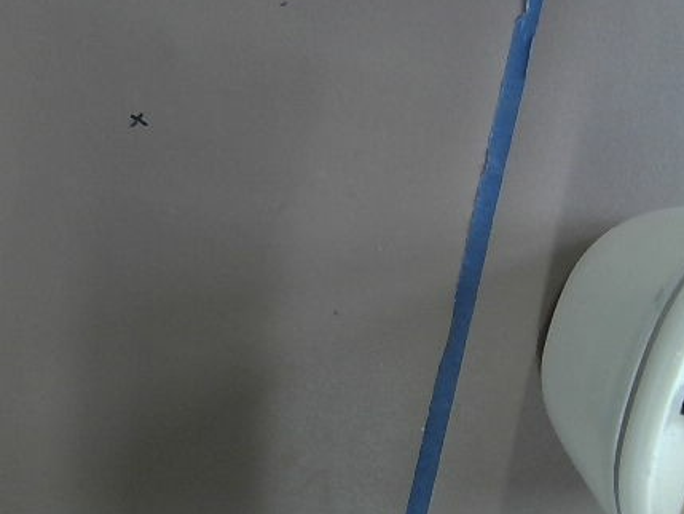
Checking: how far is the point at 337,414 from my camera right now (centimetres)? I'd estimate 35.7 cm.
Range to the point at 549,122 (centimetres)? 34.1 cm.
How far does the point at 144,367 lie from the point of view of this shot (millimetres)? The camera is 356 mm from the point at 144,367.
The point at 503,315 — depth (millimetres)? Its depth is about 351 mm.
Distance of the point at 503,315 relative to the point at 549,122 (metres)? Roughly 0.092 m.
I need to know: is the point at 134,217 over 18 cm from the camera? Yes.
